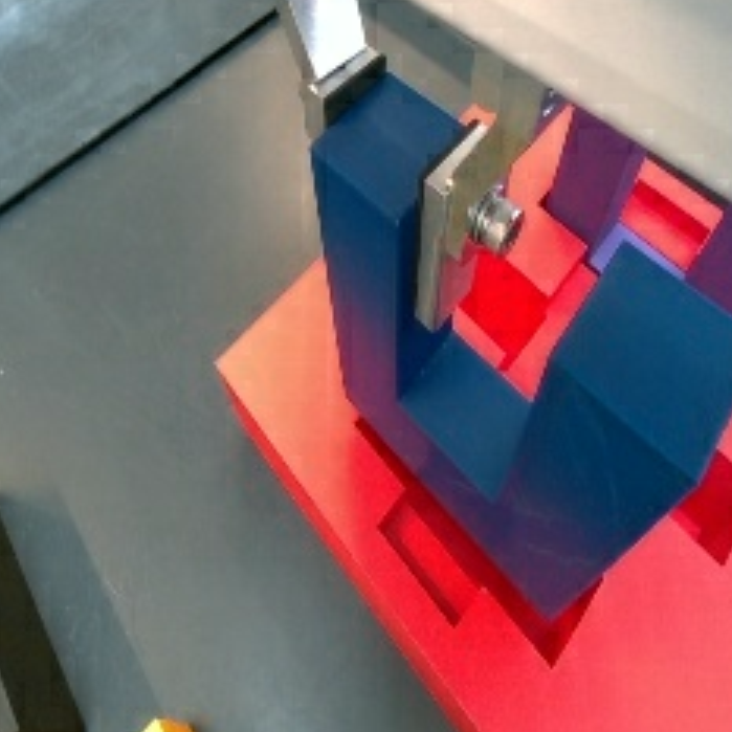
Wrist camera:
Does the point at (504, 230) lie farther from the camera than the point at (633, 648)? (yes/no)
no
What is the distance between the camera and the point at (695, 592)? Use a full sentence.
Relative to the camera, the point at (695, 592) sits at a depth of 18.2 centimetres.
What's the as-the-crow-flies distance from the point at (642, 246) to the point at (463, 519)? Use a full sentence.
The point at (463, 519) lies at a distance from the point at (642, 246) of about 16.2 centimetres.
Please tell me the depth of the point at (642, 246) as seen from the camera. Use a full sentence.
The camera is separated from the point at (642, 246) by 25.8 centimetres.
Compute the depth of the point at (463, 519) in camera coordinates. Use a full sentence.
The range from the camera to the point at (463, 519) is 18.2 centimetres.
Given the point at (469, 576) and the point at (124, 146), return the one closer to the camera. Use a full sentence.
Of the two, the point at (469, 576) and the point at (124, 146), the one nearest the camera is the point at (469, 576).
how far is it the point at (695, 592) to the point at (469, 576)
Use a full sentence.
The direct distance between the point at (695, 592) and the point at (469, 576) works out to 8.3 centimetres.
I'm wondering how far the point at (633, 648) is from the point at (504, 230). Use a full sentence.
The real-world distance between the point at (504, 230) and the point at (633, 648) is approximately 13.5 centimetres.
